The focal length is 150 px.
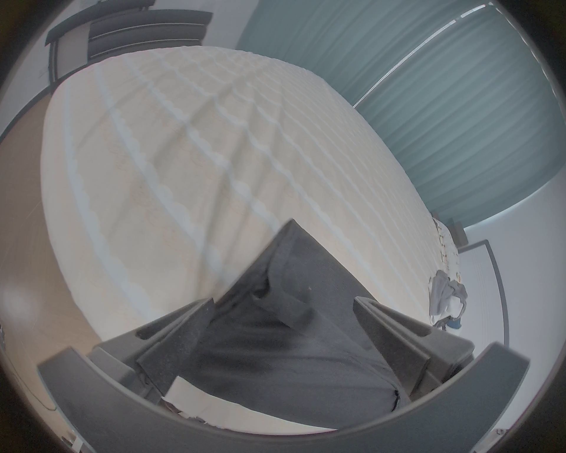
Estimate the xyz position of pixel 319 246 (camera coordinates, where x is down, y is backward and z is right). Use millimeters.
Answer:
(27, -197, 49)

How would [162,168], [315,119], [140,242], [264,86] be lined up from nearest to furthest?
[140,242]
[162,168]
[264,86]
[315,119]

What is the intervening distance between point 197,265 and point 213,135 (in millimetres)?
168

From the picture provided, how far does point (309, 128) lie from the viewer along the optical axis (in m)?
0.319

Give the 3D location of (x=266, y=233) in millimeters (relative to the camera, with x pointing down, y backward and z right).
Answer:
(8, -167, -17)

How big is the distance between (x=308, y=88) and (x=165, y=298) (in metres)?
0.776

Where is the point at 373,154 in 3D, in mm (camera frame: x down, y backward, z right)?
(-294, -535, 374)

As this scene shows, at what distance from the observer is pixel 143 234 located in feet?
0.346

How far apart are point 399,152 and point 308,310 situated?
1.633m

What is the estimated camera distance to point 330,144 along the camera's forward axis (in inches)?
13.43

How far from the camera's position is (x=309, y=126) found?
0.321 meters

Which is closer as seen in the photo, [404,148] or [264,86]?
[264,86]

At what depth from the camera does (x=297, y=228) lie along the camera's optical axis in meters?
0.190

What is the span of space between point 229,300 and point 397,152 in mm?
1682

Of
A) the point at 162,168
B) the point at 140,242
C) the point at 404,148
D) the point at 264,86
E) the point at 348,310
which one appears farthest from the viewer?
the point at 404,148

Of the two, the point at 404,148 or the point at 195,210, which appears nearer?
the point at 195,210

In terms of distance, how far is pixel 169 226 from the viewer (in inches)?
4.72

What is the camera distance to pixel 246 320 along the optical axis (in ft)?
0.397

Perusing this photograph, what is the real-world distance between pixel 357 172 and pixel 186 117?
37.9 centimetres

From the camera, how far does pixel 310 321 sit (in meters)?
0.142

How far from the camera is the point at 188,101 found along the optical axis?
175 mm

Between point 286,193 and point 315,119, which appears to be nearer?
point 286,193

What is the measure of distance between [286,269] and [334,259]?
0.084 metres
